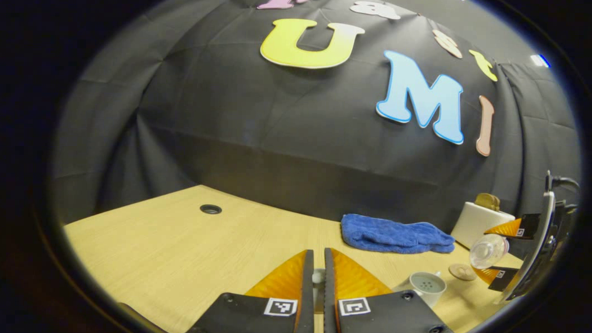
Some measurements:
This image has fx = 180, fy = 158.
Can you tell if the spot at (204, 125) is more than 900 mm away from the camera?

no

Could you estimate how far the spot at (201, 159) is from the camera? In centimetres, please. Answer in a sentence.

The camera is separated from the spot at (201, 159) by 57.4 cm.

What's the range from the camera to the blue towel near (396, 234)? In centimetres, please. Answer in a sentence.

The z-distance from the camera to the blue towel near (396, 234) is 40.4 cm.

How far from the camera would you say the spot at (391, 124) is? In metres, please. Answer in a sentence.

Along the camera's viewing axis, the spot at (391, 124) is 0.497 m out.

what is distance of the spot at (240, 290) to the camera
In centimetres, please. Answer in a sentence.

The spot at (240, 290) has a depth from the camera of 17.4 cm.

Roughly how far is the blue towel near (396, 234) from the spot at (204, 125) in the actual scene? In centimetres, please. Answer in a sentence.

Between the blue towel near (396, 234) and the spot at (204, 125), the distance is 72.8 cm.

